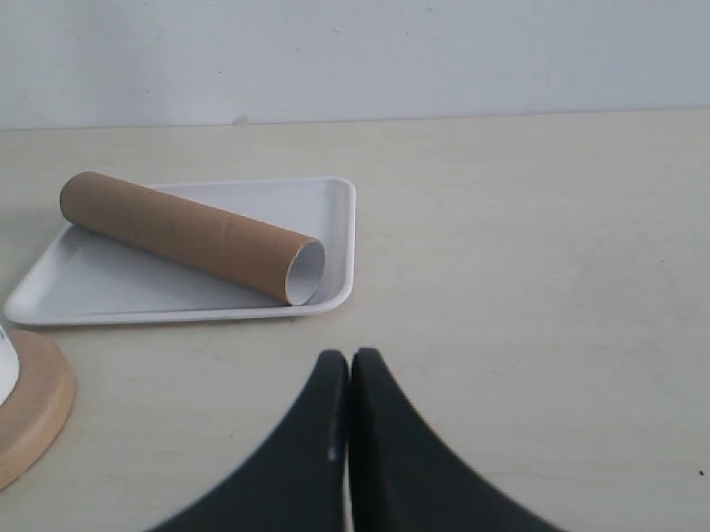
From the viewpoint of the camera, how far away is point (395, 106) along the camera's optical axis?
670mm

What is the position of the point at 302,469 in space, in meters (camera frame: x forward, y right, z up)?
(0.072, -0.007, -0.030)

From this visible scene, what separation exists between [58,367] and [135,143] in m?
0.410

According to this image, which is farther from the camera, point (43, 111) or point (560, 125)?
point (43, 111)

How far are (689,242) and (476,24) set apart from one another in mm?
320

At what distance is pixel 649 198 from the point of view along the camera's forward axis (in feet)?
1.584

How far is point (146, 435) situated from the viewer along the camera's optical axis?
0.323m

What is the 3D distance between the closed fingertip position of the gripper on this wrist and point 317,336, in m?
0.261

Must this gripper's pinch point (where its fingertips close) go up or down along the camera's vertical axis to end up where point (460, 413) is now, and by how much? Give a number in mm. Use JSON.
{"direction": "down", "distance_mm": 66}

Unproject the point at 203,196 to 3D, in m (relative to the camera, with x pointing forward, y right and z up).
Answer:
(0.545, -0.149, 0.046)

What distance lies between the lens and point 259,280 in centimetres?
38.5

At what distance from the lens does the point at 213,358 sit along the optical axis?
0.369 metres

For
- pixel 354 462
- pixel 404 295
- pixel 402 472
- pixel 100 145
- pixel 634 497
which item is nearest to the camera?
pixel 402 472

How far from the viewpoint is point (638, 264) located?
412 mm

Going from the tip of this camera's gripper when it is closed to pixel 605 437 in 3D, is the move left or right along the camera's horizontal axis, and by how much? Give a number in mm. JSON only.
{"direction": "right", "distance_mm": 135}

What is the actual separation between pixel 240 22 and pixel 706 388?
1.855ft

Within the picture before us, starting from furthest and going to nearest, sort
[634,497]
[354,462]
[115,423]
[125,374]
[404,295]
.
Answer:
[404,295] → [125,374] → [115,423] → [634,497] → [354,462]

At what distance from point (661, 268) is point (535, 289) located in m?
0.096

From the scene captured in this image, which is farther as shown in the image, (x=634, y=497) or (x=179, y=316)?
(x=179, y=316)

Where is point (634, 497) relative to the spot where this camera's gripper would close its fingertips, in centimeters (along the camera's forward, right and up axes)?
(14.7, 13.7, -9.1)

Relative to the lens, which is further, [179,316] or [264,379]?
[179,316]

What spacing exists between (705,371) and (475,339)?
0.132 meters

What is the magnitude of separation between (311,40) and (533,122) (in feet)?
0.897

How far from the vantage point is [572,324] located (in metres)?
0.366

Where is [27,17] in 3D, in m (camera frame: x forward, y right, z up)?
(0.652, -0.386, 0.268)

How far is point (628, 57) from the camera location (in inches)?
23.80

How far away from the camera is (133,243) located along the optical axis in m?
0.455
